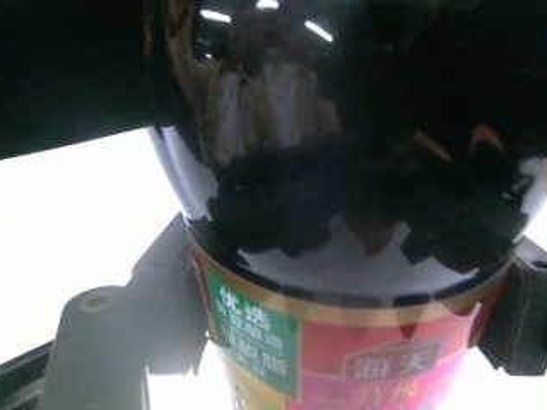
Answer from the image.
**Which object has the greater depth, point x=125, y=234 or point x=527, y=354?**
Point x=125, y=234

**the depth at point x=99, y=304?**
Roughly 7.1 cm

**What distance is point x=447, y=269 from the camera at?**
Roughly 5.5 cm

**Along the viewing direction, how far away is point x=530, y=284?**
Roughly 6.9 cm

**Need depth of point x=120, y=296 from the camera.**
Roughly 7.2 cm

